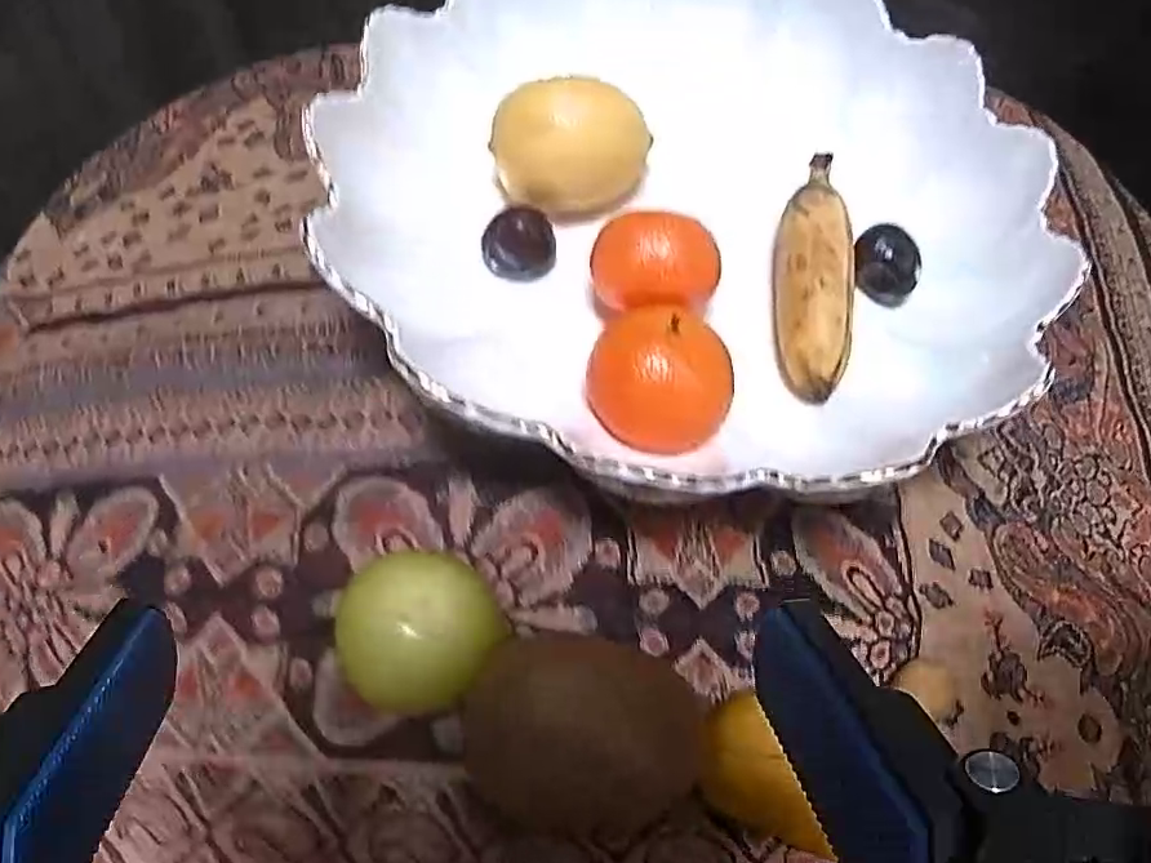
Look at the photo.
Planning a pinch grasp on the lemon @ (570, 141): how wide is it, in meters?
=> About 0.061 meters
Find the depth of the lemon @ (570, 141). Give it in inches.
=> About 11.0 inches
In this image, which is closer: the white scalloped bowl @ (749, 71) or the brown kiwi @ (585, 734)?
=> The brown kiwi
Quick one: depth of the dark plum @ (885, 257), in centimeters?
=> About 26.3 centimeters
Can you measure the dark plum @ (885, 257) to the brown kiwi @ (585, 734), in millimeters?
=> About 205 millimeters
